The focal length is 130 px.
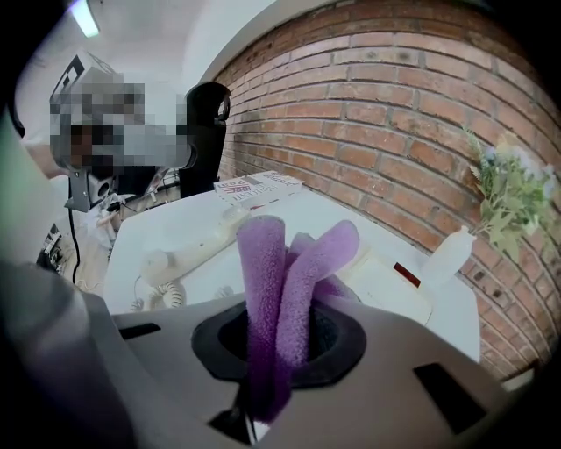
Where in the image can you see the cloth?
(288, 288)

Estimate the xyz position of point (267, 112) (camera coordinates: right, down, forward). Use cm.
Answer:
(-6.4, -49.4, 48.6)

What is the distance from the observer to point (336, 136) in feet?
1.09

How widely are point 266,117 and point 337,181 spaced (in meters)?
0.44

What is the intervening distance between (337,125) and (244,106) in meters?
0.60

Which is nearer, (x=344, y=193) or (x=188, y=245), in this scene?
(x=188, y=245)

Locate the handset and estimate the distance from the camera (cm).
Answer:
(188, 254), 17.6 cm

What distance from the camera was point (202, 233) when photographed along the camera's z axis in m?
0.25

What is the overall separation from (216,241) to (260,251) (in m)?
0.15

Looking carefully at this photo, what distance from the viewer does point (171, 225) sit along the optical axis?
0.26m

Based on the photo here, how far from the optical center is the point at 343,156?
341 mm

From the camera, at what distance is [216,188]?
0.38m

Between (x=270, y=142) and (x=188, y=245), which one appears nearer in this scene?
(x=188, y=245)

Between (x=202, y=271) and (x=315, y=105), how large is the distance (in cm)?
52.7

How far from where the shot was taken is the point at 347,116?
0.28m

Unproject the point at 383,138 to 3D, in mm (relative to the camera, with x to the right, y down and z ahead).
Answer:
(248, -207, 244)

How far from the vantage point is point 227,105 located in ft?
1.55

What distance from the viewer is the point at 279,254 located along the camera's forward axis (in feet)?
0.28

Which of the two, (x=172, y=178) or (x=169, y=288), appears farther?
(x=172, y=178)
